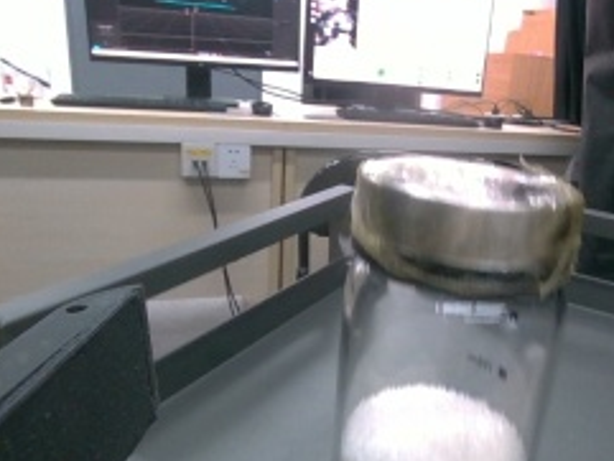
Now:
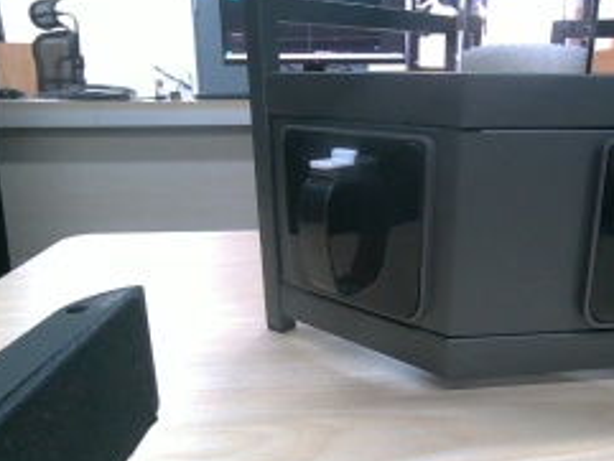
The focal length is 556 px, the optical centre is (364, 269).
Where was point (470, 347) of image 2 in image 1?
out of view
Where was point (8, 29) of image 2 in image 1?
out of view
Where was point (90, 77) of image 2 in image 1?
out of view
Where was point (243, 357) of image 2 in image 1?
out of view
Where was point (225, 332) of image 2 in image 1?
out of view
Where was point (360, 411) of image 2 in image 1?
out of view
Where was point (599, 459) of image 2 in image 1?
out of view
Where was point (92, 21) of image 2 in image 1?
out of view
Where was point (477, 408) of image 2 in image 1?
out of view
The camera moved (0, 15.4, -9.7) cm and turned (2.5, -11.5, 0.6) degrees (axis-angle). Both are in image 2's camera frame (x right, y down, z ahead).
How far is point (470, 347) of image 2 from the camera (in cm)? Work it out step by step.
In image 1: out of view, so can't triangulate
Depth by eye ~ 25.2 cm
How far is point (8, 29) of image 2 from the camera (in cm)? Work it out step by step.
In image 1: out of view, so can't triangulate
Depth by eye ~ 272.2 cm
